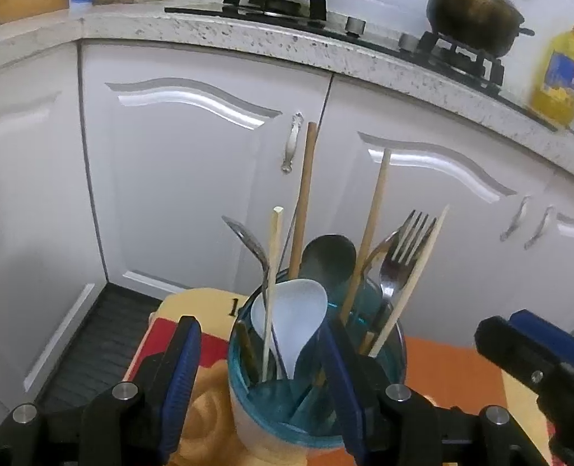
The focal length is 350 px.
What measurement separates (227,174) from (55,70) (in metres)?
0.37

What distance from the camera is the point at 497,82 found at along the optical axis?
68.9 cm

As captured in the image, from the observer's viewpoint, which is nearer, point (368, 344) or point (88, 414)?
point (88, 414)

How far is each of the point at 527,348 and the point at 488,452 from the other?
7.7cm

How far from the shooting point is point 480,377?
36.3cm

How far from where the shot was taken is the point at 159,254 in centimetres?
77.8

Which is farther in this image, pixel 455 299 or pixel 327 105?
pixel 455 299

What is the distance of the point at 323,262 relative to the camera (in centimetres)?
23.5

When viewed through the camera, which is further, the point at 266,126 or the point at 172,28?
the point at 266,126

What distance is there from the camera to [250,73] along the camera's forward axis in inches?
19.42

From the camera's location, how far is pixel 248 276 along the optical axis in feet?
2.53

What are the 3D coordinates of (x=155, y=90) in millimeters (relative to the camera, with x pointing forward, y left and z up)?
(528, 222, 249)

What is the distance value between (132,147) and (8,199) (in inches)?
10.25

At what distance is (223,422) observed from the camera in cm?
27.3

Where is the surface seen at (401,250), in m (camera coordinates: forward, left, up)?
(0.225, -0.078, -0.011)

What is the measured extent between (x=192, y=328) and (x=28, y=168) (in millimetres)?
553

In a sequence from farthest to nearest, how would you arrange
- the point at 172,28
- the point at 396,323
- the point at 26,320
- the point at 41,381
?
the point at 41,381
the point at 26,320
the point at 172,28
the point at 396,323

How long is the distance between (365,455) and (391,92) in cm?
51.3

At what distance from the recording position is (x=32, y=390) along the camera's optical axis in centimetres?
55.1

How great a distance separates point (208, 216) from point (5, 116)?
1.423 ft

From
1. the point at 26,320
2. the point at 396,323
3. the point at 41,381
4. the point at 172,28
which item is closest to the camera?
the point at 396,323

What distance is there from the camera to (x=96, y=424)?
60mm

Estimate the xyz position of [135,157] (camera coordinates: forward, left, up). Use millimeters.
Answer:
(618, 294, 151)
